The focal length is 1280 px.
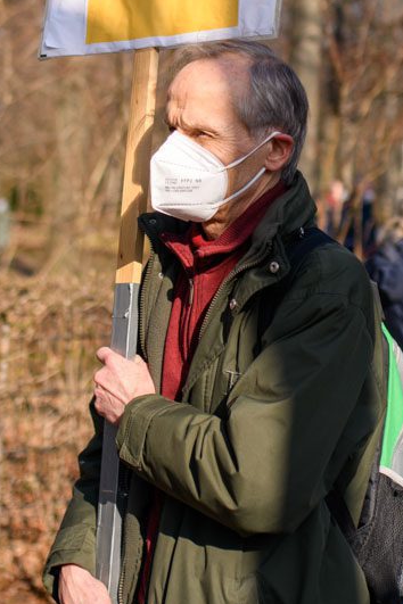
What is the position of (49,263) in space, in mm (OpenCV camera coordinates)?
(-1067, -274, 9041)

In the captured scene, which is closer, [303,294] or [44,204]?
[303,294]

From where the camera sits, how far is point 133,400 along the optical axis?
2.20 meters

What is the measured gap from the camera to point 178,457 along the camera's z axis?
2079 millimetres

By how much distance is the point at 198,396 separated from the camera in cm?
222

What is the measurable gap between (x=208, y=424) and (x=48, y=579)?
0.60 meters

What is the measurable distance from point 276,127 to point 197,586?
81 centimetres

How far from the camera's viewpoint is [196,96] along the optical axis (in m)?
2.27

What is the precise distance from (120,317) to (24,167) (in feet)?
36.6

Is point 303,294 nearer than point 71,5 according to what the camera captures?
Yes

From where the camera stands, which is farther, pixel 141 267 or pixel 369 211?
pixel 369 211

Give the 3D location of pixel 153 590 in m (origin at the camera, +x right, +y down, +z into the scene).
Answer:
(-0.08, 0.48, 2.17)

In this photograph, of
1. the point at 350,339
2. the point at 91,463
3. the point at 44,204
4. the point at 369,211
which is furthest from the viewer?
the point at 44,204

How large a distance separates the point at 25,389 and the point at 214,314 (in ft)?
9.41

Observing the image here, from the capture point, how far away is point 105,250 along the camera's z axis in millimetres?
9469

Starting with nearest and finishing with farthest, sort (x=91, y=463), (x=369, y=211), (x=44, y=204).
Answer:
1. (x=91, y=463)
2. (x=369, y=211)
3. (x=44, y=204)

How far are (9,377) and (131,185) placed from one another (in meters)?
2.51

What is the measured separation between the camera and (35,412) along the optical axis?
5062mm

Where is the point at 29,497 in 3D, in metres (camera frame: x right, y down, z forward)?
(-0.70, 0.79, 5.25)

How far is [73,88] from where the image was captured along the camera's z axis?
12.0 meters

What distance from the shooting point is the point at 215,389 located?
2.19 m

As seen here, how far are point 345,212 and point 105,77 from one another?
450cm

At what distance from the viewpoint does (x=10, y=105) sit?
11078mm
